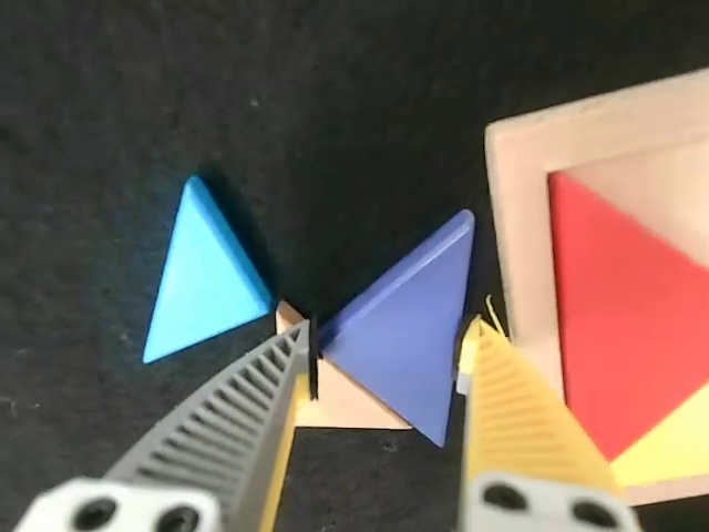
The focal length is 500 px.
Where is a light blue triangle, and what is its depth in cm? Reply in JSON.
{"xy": [204, 275], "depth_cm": 10.9}
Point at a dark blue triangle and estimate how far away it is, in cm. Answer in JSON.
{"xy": [404, 331], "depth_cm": 11.8}
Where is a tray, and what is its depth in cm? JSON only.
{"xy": [521, 245], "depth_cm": 11.1}
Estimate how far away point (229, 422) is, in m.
0.091
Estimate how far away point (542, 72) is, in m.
0.097
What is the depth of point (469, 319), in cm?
11.9
